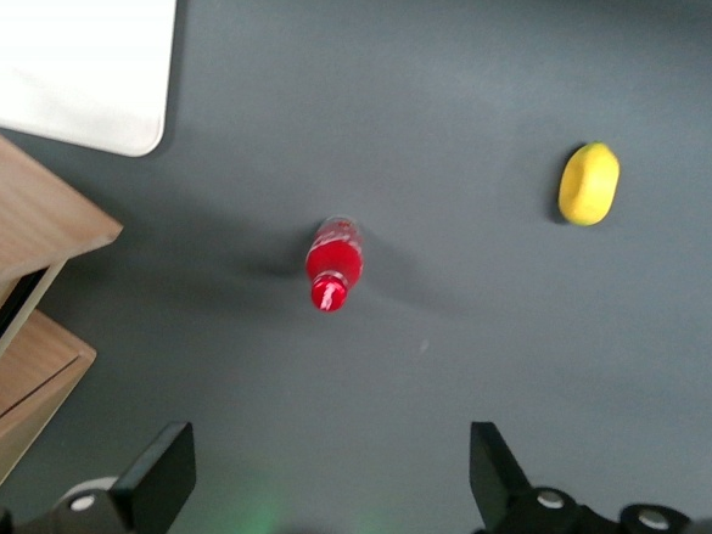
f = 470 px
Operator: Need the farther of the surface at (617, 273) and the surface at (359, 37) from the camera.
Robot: the surface at (617, 273)
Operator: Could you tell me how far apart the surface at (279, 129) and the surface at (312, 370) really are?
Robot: 29.6 centimetres
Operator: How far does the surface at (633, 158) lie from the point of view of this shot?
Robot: 51.8 centimetres
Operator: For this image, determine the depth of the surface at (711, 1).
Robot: 47.2 centimetres
